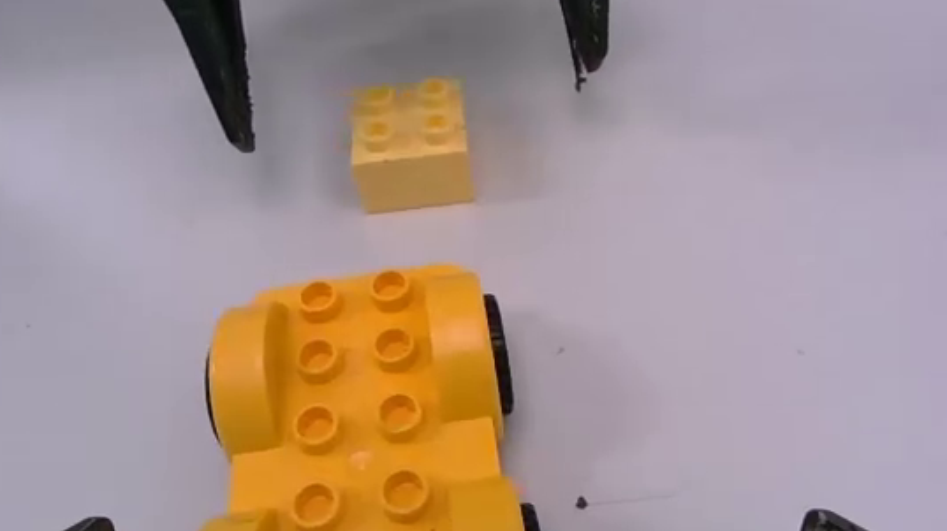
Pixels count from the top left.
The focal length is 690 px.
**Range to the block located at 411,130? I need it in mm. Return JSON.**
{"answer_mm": 192}

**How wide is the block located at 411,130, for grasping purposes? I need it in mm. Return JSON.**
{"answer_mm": 31}

